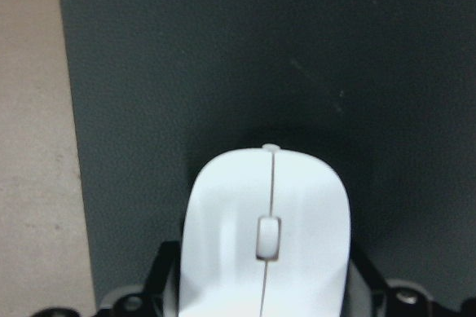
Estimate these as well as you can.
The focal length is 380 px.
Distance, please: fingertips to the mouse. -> 3.1 cm
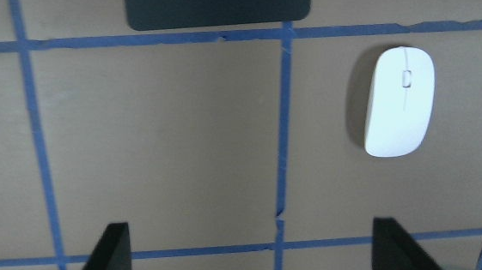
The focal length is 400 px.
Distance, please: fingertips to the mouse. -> 26.6 cm
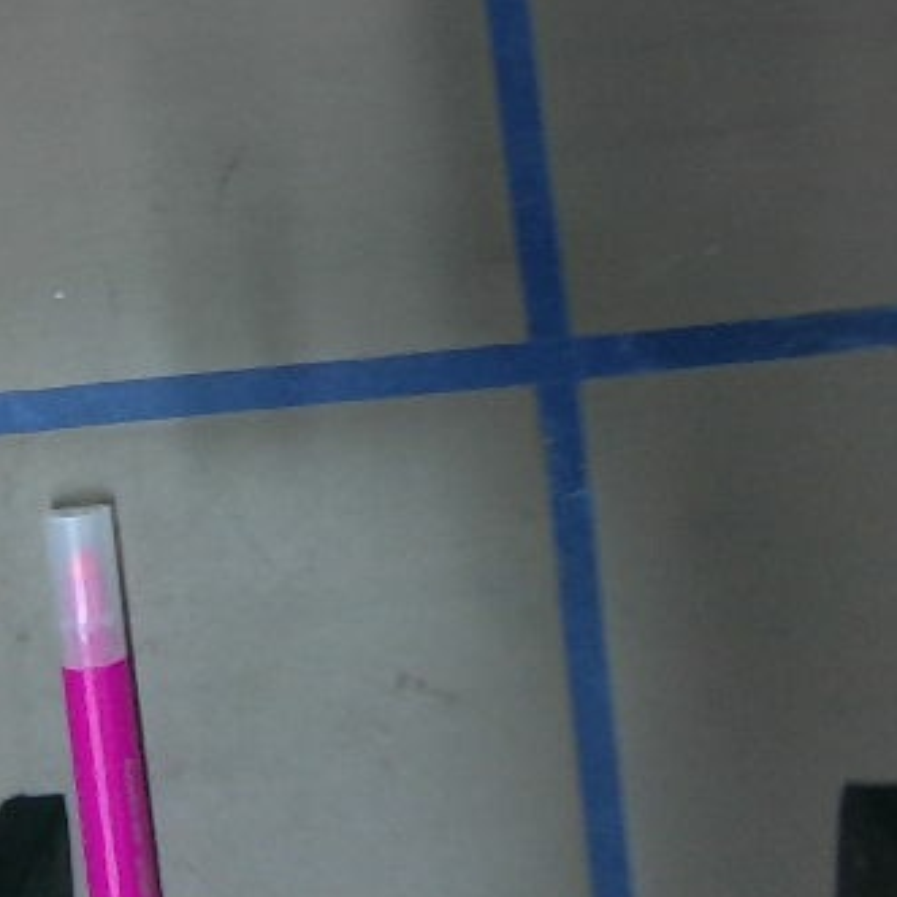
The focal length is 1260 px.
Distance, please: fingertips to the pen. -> 14.8 cm
